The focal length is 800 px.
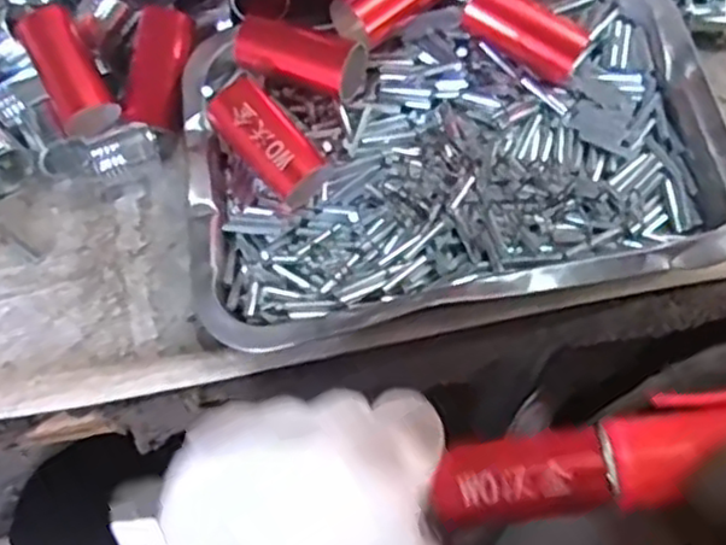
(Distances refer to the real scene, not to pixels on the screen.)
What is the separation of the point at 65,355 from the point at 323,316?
129 mm

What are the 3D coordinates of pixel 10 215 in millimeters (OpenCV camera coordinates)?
(-188, -31, 425)

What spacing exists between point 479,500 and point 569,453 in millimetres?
35

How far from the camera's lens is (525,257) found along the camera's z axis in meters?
0.377

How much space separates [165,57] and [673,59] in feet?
0.857

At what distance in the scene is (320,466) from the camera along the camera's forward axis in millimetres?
255

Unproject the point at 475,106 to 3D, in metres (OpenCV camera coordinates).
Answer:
(0.059, -0.086, 0.417)

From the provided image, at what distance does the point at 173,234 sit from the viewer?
16.18 inches

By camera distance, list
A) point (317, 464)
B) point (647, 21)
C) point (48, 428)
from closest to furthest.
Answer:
point (317, 464)
point (48, 428)
point (647, 21)

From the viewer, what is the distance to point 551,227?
0.384 m

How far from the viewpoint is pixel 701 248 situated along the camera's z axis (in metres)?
0.359

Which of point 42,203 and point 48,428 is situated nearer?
point 48,428

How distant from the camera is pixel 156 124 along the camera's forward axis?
1.389ft

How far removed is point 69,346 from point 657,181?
297mm

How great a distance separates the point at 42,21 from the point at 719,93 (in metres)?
0.356

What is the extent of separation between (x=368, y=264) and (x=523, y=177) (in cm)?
9.1

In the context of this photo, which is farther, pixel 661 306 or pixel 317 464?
pixel 661 306

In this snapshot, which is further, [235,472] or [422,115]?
[422,115]

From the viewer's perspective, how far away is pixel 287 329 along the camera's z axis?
0.361 meters

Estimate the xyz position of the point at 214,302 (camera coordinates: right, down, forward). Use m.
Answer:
(-0.068, 0.013, 0.363)

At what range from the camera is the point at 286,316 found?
366 millimetres

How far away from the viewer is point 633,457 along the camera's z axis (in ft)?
0.895

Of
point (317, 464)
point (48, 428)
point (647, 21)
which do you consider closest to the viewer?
point (317, 464)
